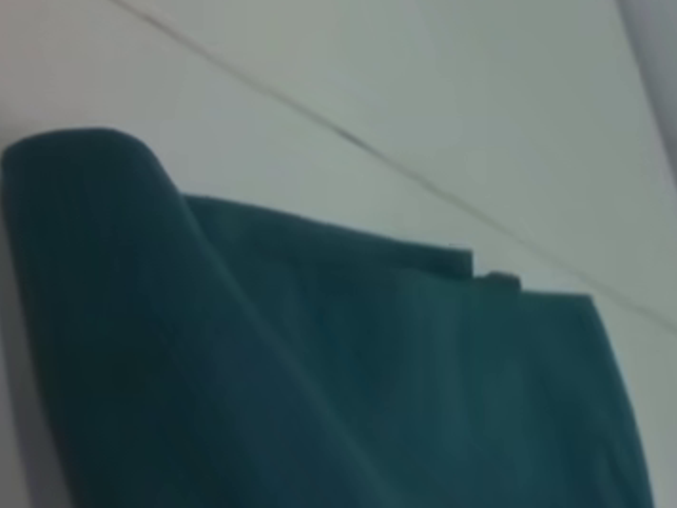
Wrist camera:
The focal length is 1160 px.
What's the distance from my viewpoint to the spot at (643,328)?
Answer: ~676 millimetres
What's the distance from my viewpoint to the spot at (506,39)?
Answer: ~685 millimetres
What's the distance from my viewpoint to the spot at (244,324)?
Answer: ~291 millimetres
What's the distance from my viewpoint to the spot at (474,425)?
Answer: ~428 millimetres
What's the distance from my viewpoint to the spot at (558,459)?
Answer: ~467 millimetres
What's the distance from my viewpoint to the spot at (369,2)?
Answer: ~539 millimetres
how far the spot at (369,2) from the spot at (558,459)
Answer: ~225 millimetres
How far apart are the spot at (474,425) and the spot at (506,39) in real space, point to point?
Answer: ~324 millimetres
